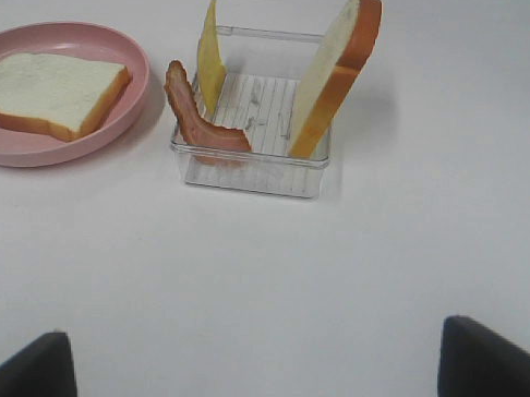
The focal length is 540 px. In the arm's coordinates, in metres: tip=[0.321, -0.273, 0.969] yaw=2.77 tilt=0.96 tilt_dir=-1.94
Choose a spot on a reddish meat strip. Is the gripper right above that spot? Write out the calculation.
Reddish meat strip: at (195, 116)
Where the gripper would land: below the picture
Offset right in the picture ≈ -0.037 m
Offset up in the picture ≈ 0.295 m
Picture right, in the arm's axes = (cos(yaw), sin(yaw)) = (cos(2.77), sin(2.77)) = (-0.932, 0.363)
Picture up, in the arm's axes = (-sin(yaw), cos(yaw)) = (-0.363, -0.932)
Move = offset right * picture right + offset up * picture up = -0.037 * (-0.932, 0.363) + 0.295 * (-0.363, -0.932) = (-0.073, -0.288) m
New position = tip + move = (0.321, -0.273) + (-0.073, -0.288) = (0.248, -0.561) m
Length of the move = sqrt((-0.073)^2 + (-0.288)^2) = 0.297 m
Lined up (within 0.02 m)? 0.297 >= 0.02, so no
